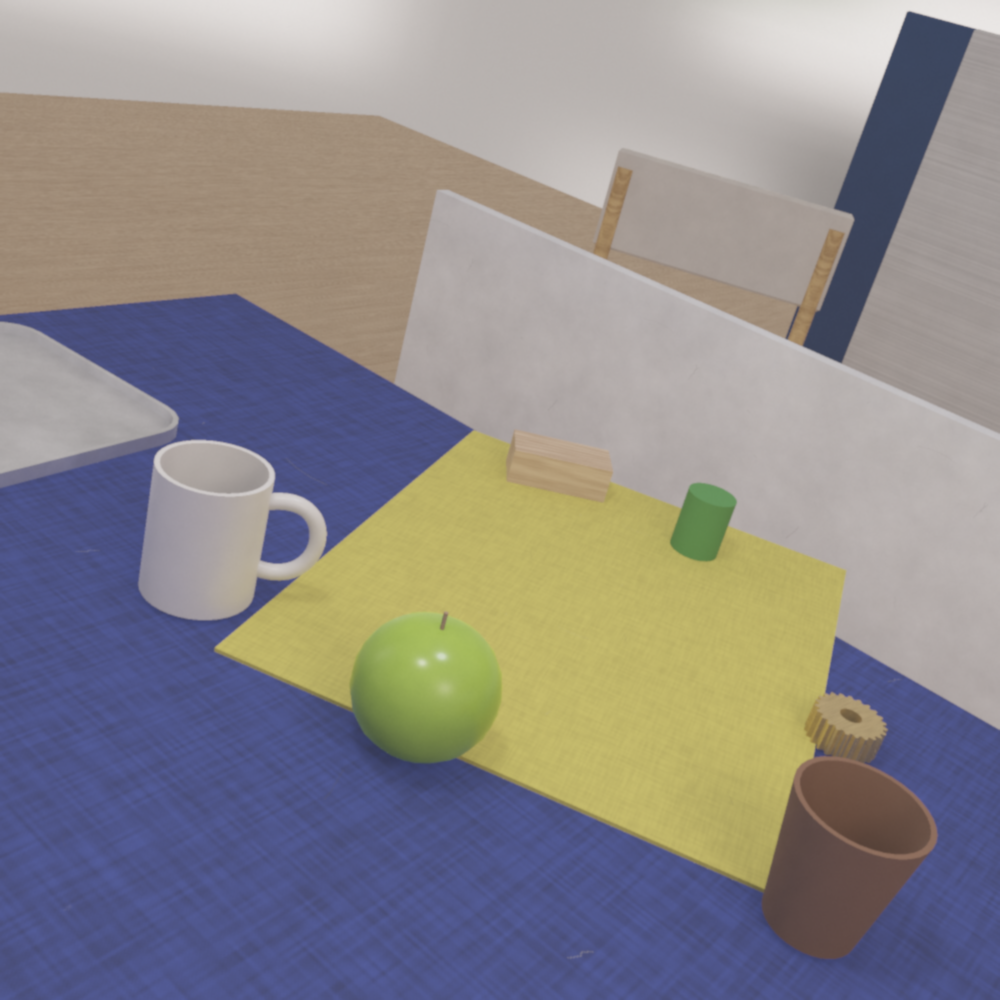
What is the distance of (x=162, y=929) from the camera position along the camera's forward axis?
0.50 metres

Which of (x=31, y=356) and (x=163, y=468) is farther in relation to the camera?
(x=31, y=356)

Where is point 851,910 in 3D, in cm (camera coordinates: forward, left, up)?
(55.1, -16.5, -19.2)

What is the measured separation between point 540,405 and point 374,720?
0.81 m

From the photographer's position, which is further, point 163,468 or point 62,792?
point 163,468

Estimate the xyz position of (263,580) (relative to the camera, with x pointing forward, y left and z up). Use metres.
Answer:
(0.752, 0.151, -0.051)

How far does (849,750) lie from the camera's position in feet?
2.37

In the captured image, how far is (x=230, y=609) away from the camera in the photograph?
27.60 inches

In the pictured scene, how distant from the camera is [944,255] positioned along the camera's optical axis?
86.30 inches

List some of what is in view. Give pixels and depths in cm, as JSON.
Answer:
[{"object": "block", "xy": [558, 466], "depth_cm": 96.2}, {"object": "cylinder", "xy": [703, 522], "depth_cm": 91.0}]

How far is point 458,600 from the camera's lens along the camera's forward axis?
30.87 inches

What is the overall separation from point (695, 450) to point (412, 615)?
2.271ft

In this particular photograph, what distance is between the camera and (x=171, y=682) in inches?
25.22

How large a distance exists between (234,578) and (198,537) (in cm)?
3.7

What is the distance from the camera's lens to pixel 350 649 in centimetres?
70.4

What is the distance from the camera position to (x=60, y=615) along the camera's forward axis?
26.33 inches

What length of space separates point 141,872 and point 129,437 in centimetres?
42.7

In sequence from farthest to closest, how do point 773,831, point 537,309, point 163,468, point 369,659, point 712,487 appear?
point 537,309, point 712,487, point 163,468, point 773,831, point 369,659
